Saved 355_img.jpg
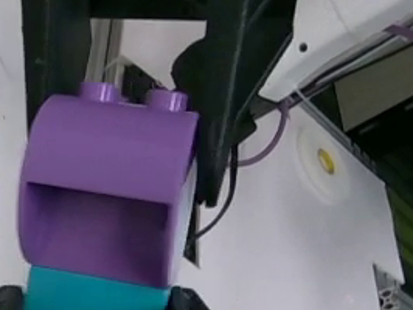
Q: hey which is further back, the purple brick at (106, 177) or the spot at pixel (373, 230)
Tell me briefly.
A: The farther one is the spot at pixel (373, 230).
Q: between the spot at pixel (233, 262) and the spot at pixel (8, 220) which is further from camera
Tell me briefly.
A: Probably the spot at pixel (233, 262).
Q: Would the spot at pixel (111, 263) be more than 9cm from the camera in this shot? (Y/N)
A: Y
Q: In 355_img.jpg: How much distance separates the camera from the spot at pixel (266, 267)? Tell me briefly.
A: Around 69.7cm.
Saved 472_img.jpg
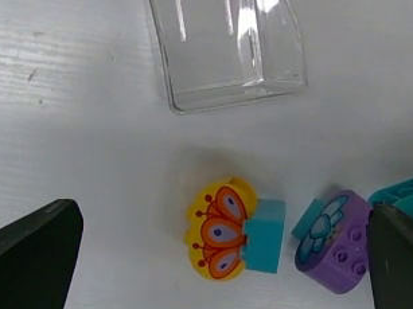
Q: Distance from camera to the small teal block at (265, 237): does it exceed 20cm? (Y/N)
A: Y
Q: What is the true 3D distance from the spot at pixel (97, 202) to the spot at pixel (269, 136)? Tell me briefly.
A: Around 12.4cm, point to point.
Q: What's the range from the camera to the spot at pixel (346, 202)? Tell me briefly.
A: It's 33.8cm away.
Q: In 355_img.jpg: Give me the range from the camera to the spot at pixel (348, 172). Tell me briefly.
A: The depth is 102.7cm.
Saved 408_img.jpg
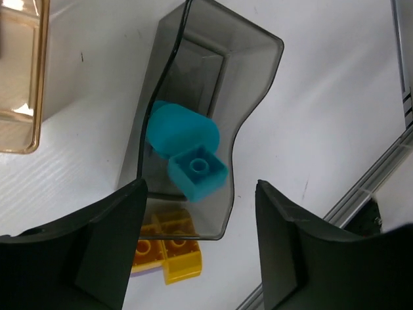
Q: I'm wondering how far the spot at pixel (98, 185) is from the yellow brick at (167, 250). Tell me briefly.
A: Approximately 8.0cm.
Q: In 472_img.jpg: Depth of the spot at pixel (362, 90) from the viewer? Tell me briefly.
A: Looks like 37.6cm.
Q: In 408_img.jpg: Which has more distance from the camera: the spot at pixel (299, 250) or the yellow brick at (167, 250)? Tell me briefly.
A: The yellow brick at (167, 250) is further away.
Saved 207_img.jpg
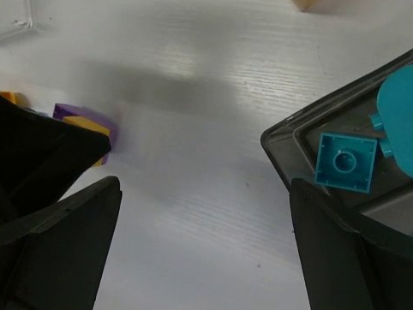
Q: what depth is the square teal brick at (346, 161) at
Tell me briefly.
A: 19.9cm from the camera.
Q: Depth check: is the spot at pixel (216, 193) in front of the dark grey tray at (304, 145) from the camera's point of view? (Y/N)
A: N
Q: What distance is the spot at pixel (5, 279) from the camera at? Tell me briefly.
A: Roughly 7.3cm.
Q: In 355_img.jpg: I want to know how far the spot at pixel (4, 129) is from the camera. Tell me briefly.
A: 49.2cm.
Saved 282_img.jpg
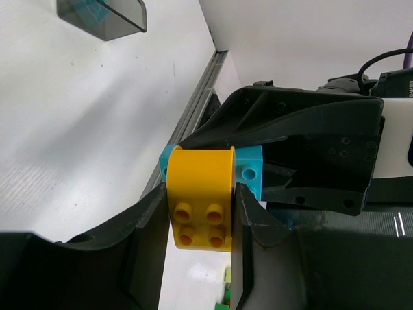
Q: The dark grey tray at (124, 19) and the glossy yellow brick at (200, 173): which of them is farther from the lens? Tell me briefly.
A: That's the dark grey tray.
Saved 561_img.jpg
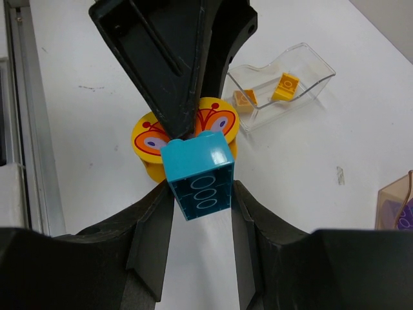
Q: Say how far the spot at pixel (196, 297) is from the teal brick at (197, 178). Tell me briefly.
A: Around 22.7cm.
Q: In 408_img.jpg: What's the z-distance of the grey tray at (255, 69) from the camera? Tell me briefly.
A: Depth: 20.8cm.
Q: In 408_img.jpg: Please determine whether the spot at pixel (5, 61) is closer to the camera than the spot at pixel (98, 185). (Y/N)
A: Y
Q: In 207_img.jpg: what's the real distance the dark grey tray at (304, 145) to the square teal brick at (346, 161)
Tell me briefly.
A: About 3.3cm apart.
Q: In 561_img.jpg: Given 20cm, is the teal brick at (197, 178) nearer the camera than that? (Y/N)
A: Y
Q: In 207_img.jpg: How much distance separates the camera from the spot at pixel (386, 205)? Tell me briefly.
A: Around 21.1cm.
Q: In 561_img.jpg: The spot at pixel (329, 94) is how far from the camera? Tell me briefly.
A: Looks like 46.4cm.
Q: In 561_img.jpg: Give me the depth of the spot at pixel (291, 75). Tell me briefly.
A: It's about 47.5cm away.
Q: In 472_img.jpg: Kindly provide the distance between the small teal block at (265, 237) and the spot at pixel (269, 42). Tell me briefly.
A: Close to 13.3cm.
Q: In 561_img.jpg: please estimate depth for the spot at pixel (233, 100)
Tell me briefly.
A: It's about 41.1cm away.
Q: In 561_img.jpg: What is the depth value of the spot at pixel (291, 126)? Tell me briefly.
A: 41.9cm, roughly.
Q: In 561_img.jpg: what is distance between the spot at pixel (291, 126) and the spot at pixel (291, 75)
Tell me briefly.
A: The distance is about 11.7cm.
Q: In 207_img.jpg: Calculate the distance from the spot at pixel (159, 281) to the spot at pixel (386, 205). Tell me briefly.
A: I'd say 19.3cm.
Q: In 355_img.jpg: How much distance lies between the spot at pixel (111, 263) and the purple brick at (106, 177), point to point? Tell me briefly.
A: Around 2.1cm, point to point.
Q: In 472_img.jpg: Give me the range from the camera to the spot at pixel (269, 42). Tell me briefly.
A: Somewhere near 35.7cm.
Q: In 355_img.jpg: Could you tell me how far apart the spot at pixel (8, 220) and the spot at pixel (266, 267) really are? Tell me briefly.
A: It comes to 34.0cm.
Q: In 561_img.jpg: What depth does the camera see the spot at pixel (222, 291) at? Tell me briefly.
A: I'd estimate 29.5cm.
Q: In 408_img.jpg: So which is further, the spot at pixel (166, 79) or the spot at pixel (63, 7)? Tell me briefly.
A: The spot at pixel (166, 79) is farther.
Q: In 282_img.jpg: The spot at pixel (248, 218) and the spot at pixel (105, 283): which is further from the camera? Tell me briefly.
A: I'd go with the spot at pixel (248, 218).
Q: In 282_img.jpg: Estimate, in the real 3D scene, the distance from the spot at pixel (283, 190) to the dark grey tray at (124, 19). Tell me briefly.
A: Around 25.1cm.
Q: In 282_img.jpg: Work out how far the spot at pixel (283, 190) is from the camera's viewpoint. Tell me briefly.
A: I'd say 18.9cm.
